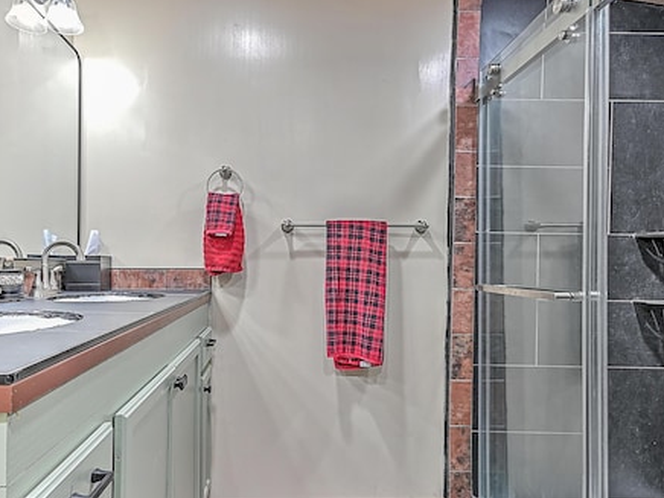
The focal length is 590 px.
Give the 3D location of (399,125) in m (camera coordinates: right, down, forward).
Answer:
(0.27, -0.50, 2.44)

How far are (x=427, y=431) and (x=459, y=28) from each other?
64.6 inches

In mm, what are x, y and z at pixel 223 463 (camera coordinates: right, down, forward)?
(-441, 869, 2338)

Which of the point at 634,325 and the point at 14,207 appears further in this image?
the point at 634,325

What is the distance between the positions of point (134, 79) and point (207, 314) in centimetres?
101

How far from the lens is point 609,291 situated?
2.48 m

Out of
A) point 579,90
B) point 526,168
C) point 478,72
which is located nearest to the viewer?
point 579,90

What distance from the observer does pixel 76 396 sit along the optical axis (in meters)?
0.77

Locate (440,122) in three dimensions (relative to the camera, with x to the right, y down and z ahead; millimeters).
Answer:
(440, -515, 2464)

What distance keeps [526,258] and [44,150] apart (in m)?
1.77

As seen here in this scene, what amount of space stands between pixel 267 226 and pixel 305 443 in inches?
35.4

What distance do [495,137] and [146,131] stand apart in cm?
138

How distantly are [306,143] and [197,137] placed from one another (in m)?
0.45

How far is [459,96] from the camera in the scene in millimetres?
2446

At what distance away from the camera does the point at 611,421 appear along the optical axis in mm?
2469

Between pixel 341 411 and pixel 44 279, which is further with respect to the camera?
pixel 341 411

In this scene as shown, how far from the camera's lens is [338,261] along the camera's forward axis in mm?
2316

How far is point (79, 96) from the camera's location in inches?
92.3

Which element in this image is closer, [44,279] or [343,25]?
[44,279]

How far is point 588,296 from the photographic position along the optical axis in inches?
65.1

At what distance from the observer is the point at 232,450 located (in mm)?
2344

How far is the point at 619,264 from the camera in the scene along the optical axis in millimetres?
2478

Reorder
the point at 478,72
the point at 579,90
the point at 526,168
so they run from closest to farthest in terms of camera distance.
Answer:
the point at 579,90 → the point at 526,168 → the point at 478,72
